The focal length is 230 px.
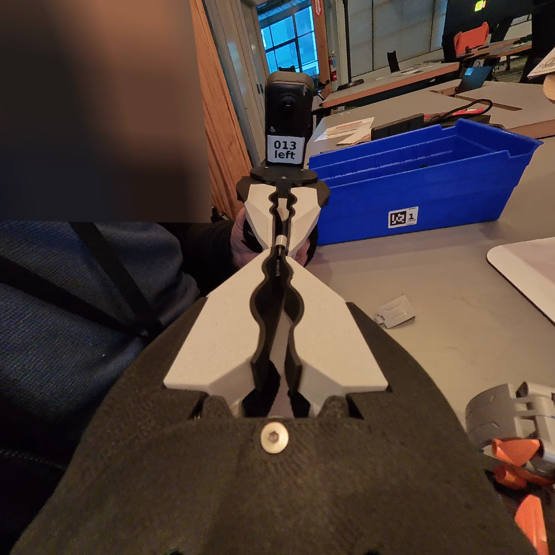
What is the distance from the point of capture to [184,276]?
1.143 ft

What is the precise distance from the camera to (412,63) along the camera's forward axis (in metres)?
4.949

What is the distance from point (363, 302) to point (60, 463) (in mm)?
314

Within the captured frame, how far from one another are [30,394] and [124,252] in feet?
0.436

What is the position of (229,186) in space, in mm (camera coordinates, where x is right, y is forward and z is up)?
(-132, 641, 251)

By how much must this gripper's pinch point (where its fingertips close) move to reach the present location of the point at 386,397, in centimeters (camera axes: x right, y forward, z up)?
(2.8, -9.1, -4.6)

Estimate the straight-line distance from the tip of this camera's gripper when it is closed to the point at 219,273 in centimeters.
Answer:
25.4

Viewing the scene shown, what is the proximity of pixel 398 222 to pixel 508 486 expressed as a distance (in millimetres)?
311

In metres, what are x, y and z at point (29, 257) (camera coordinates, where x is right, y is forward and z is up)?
(-0.176, 0.165, 0.014)

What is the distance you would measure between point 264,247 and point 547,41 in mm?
2829

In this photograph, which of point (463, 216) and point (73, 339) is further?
point (463, 216)

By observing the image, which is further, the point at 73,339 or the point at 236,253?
the point at 236,253

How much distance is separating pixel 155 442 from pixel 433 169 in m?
0.373

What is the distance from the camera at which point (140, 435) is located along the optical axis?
53 millimetres

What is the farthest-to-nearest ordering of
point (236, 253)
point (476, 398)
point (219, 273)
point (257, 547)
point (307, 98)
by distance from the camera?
1. point (219, 273)
2. point (236, 253)
3. point (307, 98)
4. point (476, 398)
5. point (257, 547)

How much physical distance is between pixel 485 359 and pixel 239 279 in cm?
23.4

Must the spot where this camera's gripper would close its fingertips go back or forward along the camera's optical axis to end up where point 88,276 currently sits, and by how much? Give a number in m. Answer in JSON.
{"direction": "forward", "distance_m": 0.046}

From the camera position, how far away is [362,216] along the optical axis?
352mm

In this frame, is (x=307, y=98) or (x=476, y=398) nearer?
(x=476, y=398)

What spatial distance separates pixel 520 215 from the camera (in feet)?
1.104

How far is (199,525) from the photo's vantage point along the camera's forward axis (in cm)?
3.9

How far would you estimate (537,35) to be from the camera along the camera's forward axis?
1.648m

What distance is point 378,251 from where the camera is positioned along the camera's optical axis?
35.8 centimetres

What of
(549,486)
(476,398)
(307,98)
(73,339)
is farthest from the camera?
(307,98)

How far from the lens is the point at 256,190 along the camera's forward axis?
211 mm

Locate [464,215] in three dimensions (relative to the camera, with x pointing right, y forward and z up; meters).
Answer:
(0.273, 0.338, 0.091)

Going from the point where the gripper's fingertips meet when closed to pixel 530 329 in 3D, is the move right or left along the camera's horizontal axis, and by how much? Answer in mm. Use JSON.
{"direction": "right", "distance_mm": 232}
